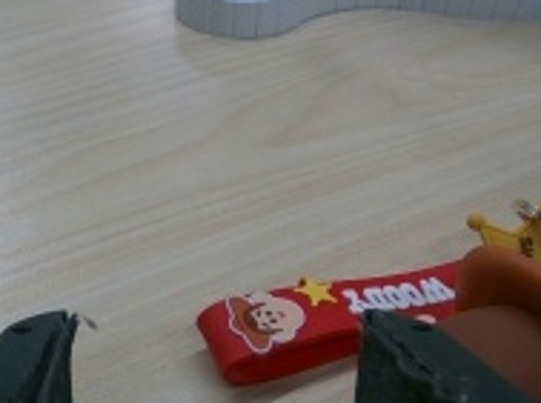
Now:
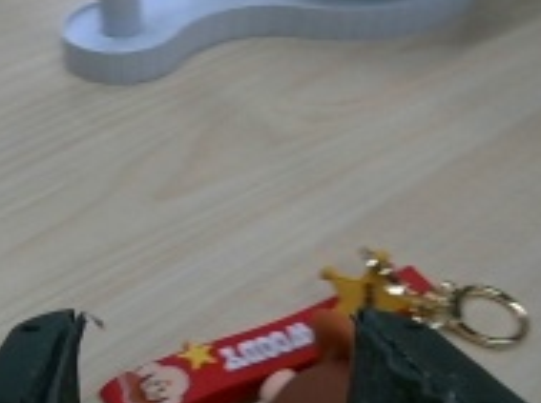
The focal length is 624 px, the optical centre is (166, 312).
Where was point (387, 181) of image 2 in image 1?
[533, 153]
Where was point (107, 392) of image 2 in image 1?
[209, 317]
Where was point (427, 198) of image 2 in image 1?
out of view
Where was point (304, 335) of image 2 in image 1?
[439, 291]
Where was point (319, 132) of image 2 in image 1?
[453, 100]
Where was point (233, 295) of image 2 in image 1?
[352, 245]
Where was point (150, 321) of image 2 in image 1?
[255, 260]
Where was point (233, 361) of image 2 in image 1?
[357, 304]
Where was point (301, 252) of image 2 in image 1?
[433, 212]
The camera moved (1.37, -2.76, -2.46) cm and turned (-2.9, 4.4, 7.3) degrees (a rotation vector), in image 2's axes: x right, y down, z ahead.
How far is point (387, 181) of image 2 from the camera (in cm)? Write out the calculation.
Same point in image 1: (533, 153)
Lens distortion: small
Without the rotation = (533, 153) rotated by (2.9, -4.4, -7.3) degrees = (452, 84)
Parallax in y = 84 - 181 = -97 px
Pixels from centre = 84 - 312 = -228 px
Depth = (focal length * move down - pixels from centre * move ahead) / parallax = (624 * (-2.76) - (-228) * (-2.46)) / (-97) = (-1722.24 - 560.88) / (-97) = -2283.12 / (-97) = 23.5 cm
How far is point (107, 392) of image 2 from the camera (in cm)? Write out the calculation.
Same point in image 1: (209, 317)
Lens distortion: small
Without the rotation = (209, 317) rotated by (2.9, -4.4, -7.3) degrees = (159, 283)
Parallax in y = 283 - 392 = -109 px
Pixels from centre = 283 - 312 = -29 px
Depth = (focal length * move down - pixels from centre * move ahead) / parallax = (624 * (-2.76) - (-29) * (-2.46)) / (-109) = (-1722.24 - 71.34) / (-109) = -1793.58 / (-109) = 16.5 cm
